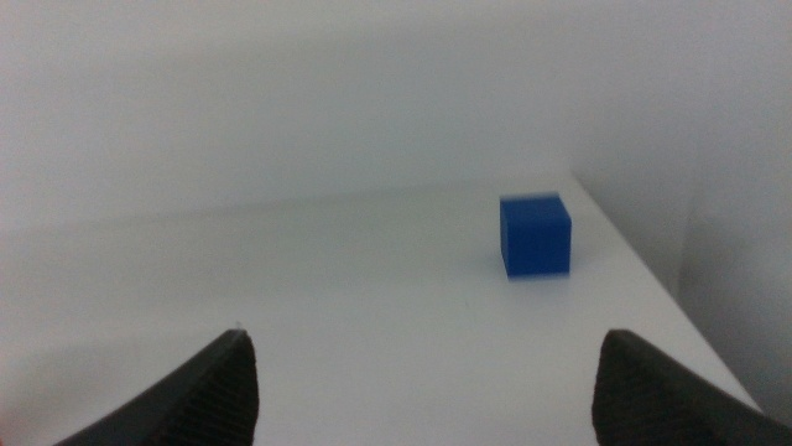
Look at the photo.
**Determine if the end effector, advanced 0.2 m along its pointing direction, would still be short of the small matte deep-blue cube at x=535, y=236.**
yep

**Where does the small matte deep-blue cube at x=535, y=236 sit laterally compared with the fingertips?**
Just about 104 mm right.

